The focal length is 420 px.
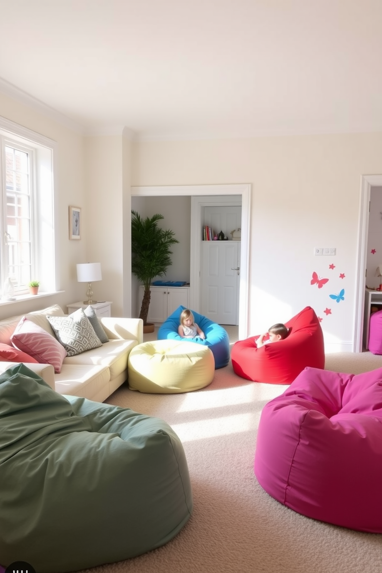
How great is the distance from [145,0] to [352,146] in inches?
136

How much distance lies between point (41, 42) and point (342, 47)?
223 centimetres

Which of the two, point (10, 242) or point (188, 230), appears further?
point (188, 230)

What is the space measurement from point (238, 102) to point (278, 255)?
1955 millimetres

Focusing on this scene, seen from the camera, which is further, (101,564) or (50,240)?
(50,240)

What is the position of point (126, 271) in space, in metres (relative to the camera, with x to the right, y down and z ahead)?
(-0.87, -0.20, 5.71)

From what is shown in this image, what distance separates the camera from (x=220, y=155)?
5.50 m

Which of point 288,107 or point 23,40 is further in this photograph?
point 288,107

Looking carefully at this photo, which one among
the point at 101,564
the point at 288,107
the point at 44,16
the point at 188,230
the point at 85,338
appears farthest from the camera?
the point at 188,230

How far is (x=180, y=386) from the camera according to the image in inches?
150

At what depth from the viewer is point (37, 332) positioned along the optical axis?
10.9 ft

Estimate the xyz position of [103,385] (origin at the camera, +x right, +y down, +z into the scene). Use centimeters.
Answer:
(-71, 80, 341)

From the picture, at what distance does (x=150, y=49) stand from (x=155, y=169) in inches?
98.5

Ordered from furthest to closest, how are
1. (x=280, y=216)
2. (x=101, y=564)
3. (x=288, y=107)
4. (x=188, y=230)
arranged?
(x=188, y=230)
(x=280, y=216)
(x=288, y=107)
(x=101, y=564)

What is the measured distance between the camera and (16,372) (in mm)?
2295

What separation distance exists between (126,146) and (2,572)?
4.89 meters

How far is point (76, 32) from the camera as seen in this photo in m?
2.96

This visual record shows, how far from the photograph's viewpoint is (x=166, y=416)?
3.33 meters

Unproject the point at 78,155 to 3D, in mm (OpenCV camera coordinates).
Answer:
(-1437, -1668, 5379)

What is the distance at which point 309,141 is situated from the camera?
526cm

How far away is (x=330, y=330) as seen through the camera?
17.7 feet

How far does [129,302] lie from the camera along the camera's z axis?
5.89 metres

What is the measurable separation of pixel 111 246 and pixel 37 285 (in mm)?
1343
